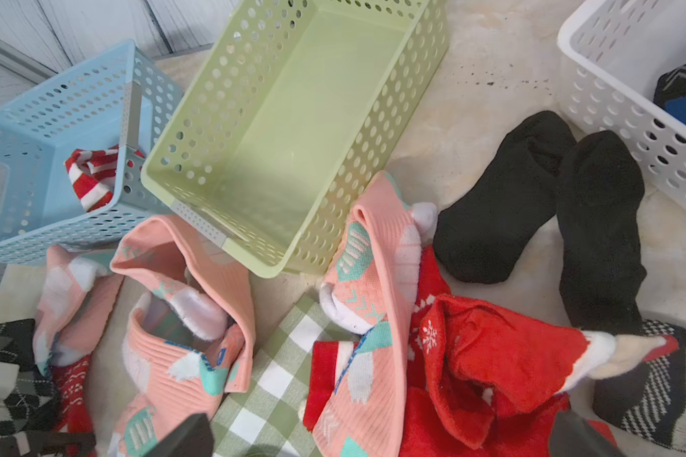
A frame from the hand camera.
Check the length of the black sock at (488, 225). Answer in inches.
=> Maybe 5.8 in.
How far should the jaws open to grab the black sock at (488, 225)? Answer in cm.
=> Just about 6.3 cm.
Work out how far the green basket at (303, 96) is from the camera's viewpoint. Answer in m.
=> Close to 0.407 m.
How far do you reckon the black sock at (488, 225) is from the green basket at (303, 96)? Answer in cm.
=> ~25.7 cm
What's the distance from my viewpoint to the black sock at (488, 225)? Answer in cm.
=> I'd say 29.6 cm.
